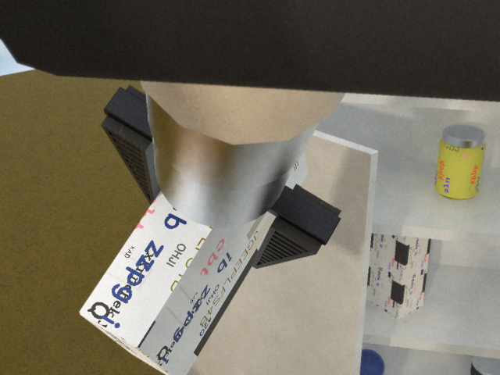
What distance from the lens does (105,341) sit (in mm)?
2230

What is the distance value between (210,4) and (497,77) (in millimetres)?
52

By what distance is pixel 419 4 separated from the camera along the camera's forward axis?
0.12 m

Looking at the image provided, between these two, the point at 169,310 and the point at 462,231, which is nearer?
the point at 169,310

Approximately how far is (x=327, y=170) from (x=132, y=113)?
0.60m

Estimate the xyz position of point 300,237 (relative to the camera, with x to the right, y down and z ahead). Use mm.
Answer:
(22, 22, 329)

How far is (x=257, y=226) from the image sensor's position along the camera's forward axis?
46.8 cm

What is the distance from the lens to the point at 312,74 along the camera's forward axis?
140 millimetres

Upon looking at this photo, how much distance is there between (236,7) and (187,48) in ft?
0.05

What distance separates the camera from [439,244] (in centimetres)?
140.5

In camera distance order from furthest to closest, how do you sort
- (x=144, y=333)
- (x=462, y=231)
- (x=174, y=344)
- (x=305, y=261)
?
(x=462, y=231)
(x=305, y=261)
(x=174, y=344)
(x=144, y=333)

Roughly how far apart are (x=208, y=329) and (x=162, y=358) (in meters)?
0.05

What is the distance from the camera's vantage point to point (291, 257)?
1.176 ft

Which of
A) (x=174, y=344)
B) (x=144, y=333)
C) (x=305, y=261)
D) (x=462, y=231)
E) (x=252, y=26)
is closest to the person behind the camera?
(x=252, y=26)

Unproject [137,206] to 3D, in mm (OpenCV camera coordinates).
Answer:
(-446, 76, 2994)

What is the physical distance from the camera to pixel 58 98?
162.68 inches

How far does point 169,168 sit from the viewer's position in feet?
0.90

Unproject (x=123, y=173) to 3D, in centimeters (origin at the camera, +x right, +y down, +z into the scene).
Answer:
(-54.8, -5.9, 326.6)

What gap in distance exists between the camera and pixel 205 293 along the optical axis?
0.44 metres

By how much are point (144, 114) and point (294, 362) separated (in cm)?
80.6

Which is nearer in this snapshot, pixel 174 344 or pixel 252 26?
pixel 252 26

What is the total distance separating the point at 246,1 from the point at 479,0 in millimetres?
37
